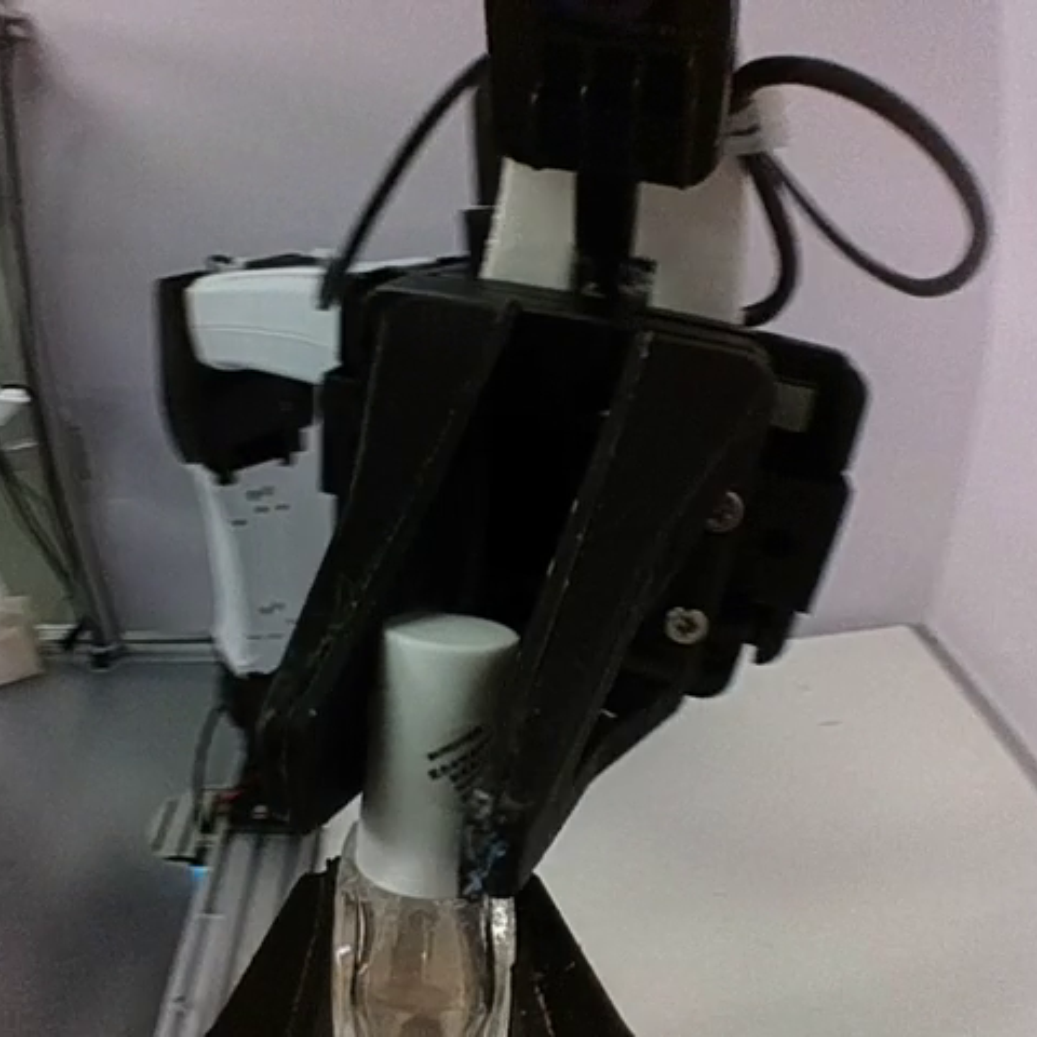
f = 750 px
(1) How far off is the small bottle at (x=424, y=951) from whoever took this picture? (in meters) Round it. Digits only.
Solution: 0.07
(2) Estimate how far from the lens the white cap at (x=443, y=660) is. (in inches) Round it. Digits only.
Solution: 3
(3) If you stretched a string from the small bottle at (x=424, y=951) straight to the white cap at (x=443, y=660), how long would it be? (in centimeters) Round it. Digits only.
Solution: 3
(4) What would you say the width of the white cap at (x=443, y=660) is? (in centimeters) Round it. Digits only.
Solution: 1
